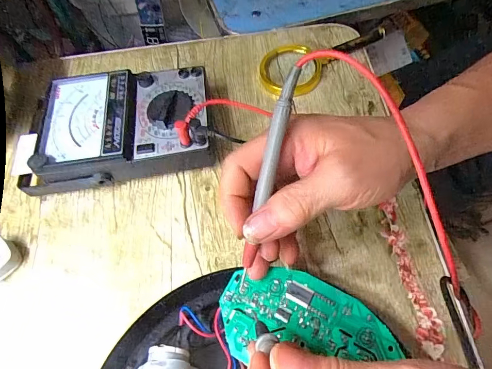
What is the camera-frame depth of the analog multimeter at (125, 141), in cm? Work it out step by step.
Edge pixels: (17, 185), (214, 157)
Physical size parallel to the image plane ≈ 20.2 cm
Size in pixels = sqrt((214 - 17)^2 + (185 - 157)^2) = 199 px
Focal length ≈ 360 px
Depth = focal length * physical size / size in pixels = 360 * 20.2 / 199 = 36.5 cm
